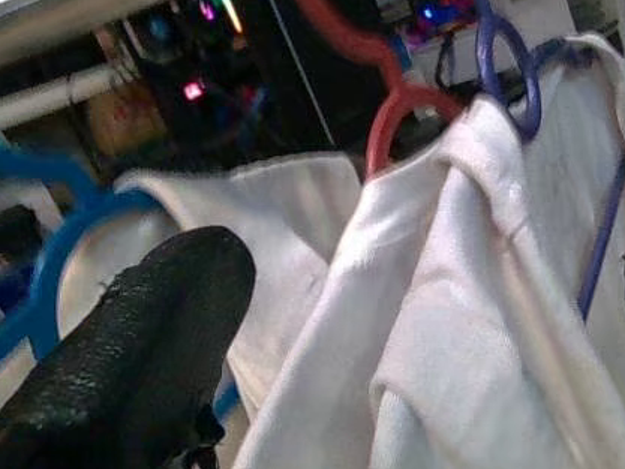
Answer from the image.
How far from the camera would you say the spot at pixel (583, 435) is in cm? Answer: 14.6 cm
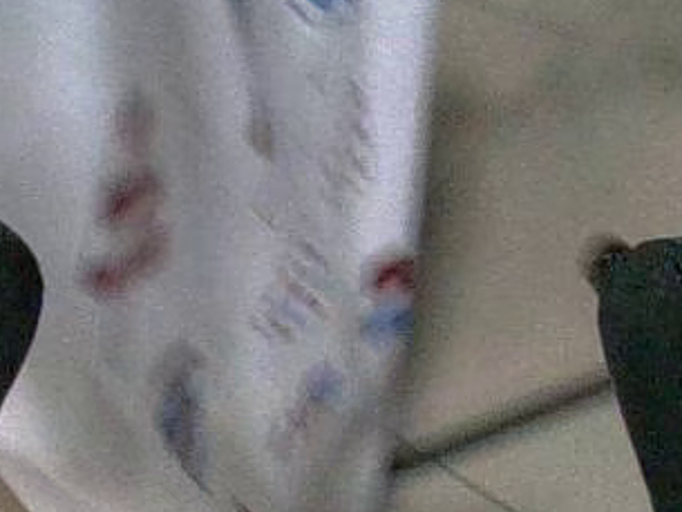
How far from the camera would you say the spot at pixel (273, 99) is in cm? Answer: 32.4 cm
